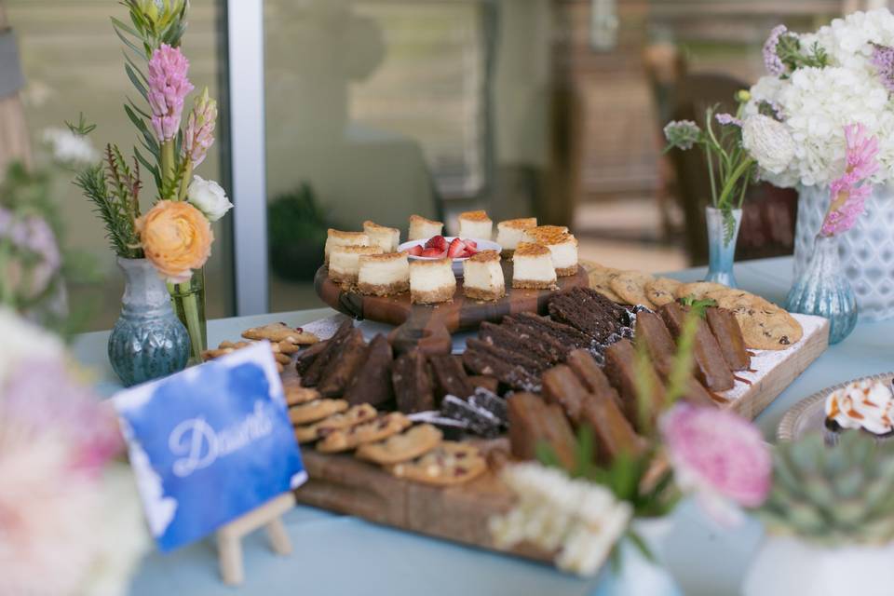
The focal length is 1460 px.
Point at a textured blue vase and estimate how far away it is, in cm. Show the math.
Pixel: (146, 328)
Edge pixels: (141, 259), (150, 380)
Span in pixels = √((150 - 141)² + (380 - 259)²) = 121 px
Real span ≈ 12.4 cm
Depth = focal length × real span / span in pixels = 1460 × 12.4 / 121 = 149.6 cm
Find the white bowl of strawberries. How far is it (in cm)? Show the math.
Pixel: (447, 250)
Edge pixels: (399, 250), (502, 249)
Span in pixels = √((502 - 399)² + (250 - 249)²) = 103 px
Real span ≈ 12.0 cm
Depth = focal length × real span / span in pixels = 1460 × 12.0 / 103 = 170.1 cm
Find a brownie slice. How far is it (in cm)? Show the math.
Pixel: (628, 382)
Edge pixels: (614, 344), (653, 421)
Span in pixels = √((653 - 614)² + (421 - 344)²) = 86 px
Real span ≈ 8.1 cm
Depth = focal length × real span / span in pixels = 1460 × 8.1 / 86 = 137.5 cm
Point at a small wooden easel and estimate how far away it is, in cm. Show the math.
Pixel: (249, 526)
Edge pixels: (221, 567), (294, 495)
Span in pixels = √((294 - 221)² + (567 - 495)²) = 103 px
Real span ≈ 8.5 cm
Depth = focal length × real span / span in pixels = 1460 × 8.5 / 103 = 120.5 cm
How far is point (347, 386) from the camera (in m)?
1.398
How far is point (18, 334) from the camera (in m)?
1.009
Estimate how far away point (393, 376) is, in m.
1.387
